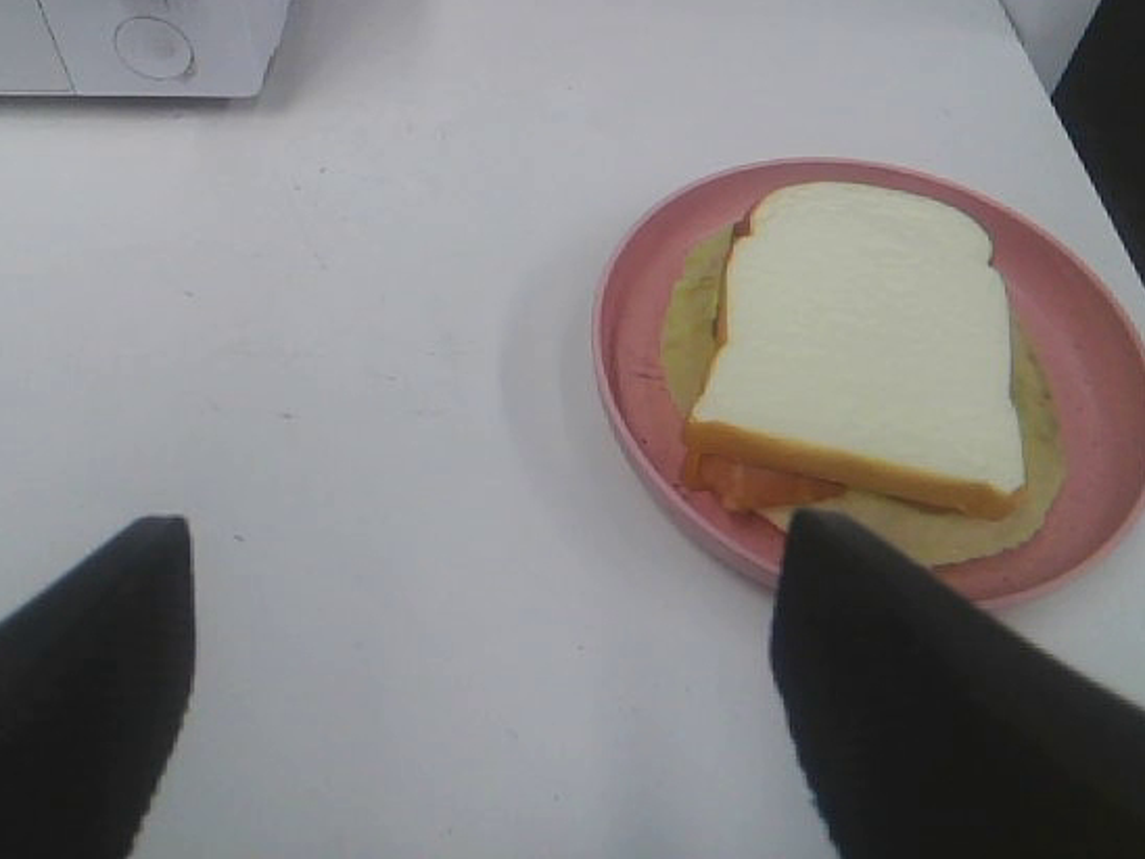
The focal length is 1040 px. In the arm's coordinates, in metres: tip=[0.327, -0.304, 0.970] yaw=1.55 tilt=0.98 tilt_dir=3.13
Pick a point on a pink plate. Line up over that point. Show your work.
Pink plate: at (1091, 347)
Where the gripper would land: below the image
Error right in the image: about 0.240 m
Error up in the image: about 0.184 m
Image right, in the arm's axes = (cos(yaw), sin(yaw)) = (cos(1.55), sin(1.55)) = (0.021, 1.000)
Image up, in the arm's axes = (-sin(yaw), cos(yaw)) = (-1.000, 0.021)
Move = error right * image right + error up * image up = 0.240 * (0.021, 1.000) + 0.184 * (-1.000, 0.021) = (-0.179, 0.244) m
New position = tip + move = (0.327, -0.304) + (-0.179, 0.244) = (0.148, -0.060) m
Distance to move = sqrt((-0.179)^2 + 0.244^2) = 0.303 m
Lined up before the move (within 0.02 m)? 0.303 >= 0.02, so no
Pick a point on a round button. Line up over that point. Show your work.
Round button: at (153, 44)
Where the gripper would land: below the image
Error right in the image: about -0.153 m
Error up in the image: about 0.350 m
Image right, in the arm's axes = (cos(yaw), sin(yaw)) = (cos(1.55), sin(1.55)) = (0.021, 1.000)
Image up, in the arm's axes = (-sin(yaw), cos(yaw)) = (-1.000, 0.021)
Move = error right * image right + error up * image up = -0.153 * (0.021, 1.000) + 0.350 * (-1.000, 0.021) = (-0.353, -0.146) m
New position = tip + move = (0.327, -0.304) + (-0.353, -0.146) = (-0.026, -0.450) m
Distance to move = sqrt((-0.353)^2 + (-0.146)^2) = 0.382 m
Lined up before the move (within 0.02 m)? 0.382 >= 0.02, so no
